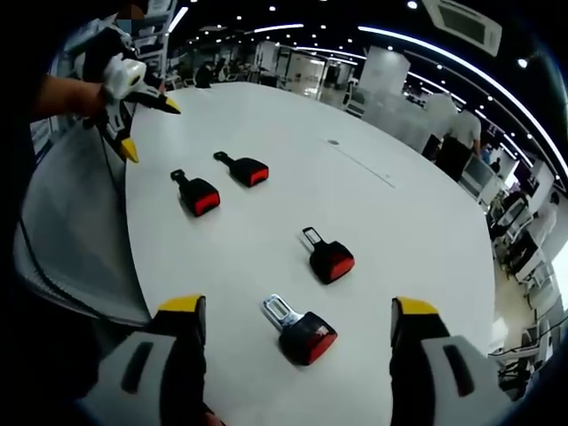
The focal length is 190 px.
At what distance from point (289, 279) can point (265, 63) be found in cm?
620.3

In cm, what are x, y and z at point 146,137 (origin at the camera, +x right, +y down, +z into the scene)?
(-47.3, -26.7, 44.6)

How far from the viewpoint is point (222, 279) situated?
0.700ft

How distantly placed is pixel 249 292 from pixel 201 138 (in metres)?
0.461

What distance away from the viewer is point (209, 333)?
16.3 centimetres

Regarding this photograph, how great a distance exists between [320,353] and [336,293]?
87 millimetres

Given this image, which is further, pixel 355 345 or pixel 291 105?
pixel 291 105

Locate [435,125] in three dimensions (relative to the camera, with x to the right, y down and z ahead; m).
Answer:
(3.228, -2.042, 2.849)

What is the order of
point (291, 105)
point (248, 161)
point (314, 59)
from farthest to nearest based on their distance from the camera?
point (314, 59)
point (291, 105)
point (248, 161)

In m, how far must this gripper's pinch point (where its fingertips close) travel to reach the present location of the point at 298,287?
0.103

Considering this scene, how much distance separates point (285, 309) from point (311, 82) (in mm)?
5485

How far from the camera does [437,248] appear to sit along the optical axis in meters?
0.326

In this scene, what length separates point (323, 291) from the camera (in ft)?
0.744

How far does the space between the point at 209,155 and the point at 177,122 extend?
0.339 m

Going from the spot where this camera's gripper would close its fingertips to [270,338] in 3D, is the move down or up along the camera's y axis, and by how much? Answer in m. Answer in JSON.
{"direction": "down", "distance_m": 0.071}

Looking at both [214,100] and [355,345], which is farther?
[214,100]

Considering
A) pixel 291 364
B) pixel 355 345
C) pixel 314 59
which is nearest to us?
pixel 291 364

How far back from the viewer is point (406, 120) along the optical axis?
320.4cm

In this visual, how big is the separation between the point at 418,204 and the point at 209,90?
1460 mm

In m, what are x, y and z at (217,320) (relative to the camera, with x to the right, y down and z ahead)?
(-0.080, 0.115, 0.176)

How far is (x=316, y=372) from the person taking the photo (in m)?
0.152

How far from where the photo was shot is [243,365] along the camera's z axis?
14.7 centimetres

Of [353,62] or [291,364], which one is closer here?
[291,364]

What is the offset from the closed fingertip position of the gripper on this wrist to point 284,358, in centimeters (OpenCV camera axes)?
(-1.0, 9.0, 3.5)

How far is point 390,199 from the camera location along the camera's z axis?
41.2 centimetres

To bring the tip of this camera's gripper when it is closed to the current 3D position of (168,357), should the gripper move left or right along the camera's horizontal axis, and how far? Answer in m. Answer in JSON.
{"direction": "left", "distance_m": 0.052}

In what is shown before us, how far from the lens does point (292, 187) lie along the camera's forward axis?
0.365 metres
